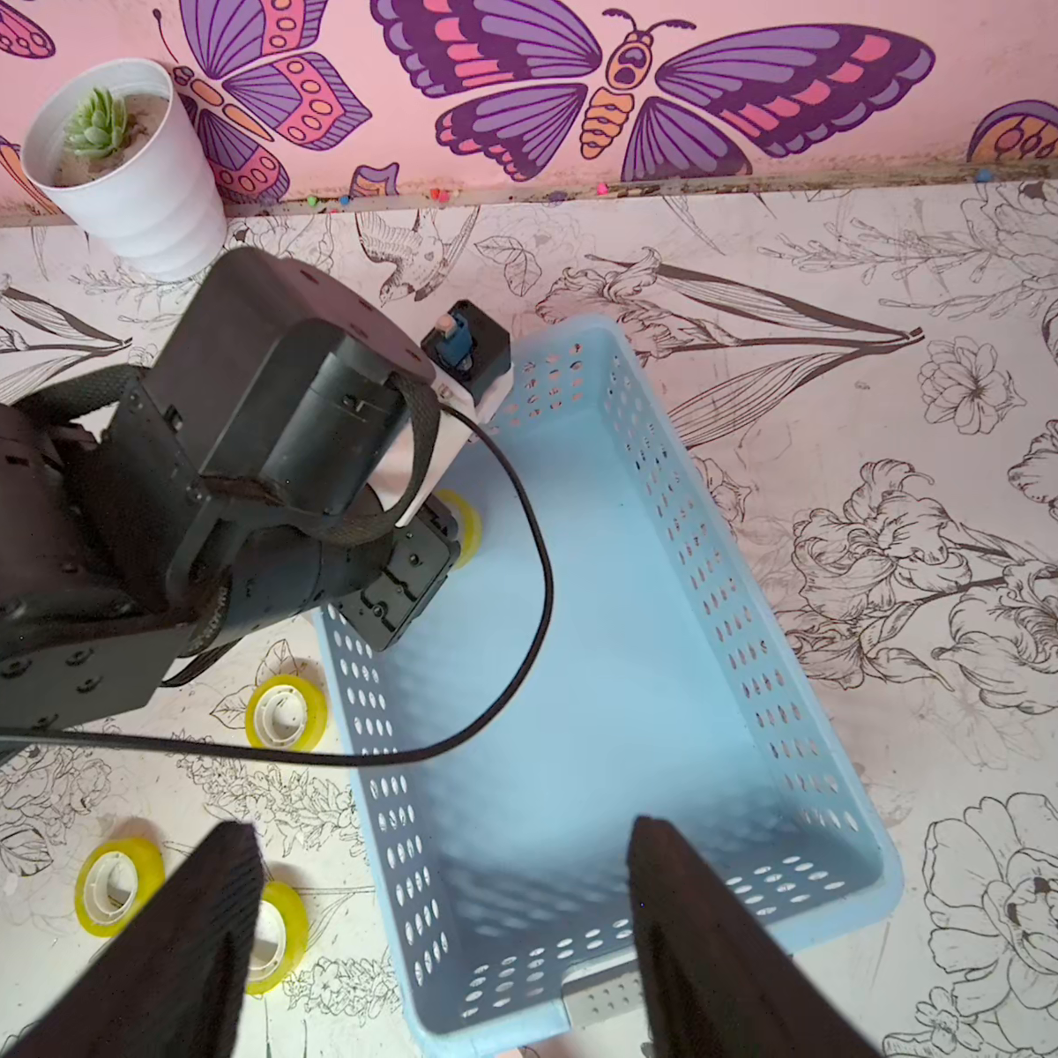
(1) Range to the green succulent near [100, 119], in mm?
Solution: 456
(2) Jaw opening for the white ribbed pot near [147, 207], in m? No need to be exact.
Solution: 0.11
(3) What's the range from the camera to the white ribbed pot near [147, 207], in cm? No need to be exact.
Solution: 47
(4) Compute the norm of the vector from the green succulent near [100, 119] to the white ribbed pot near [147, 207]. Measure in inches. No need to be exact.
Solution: 3
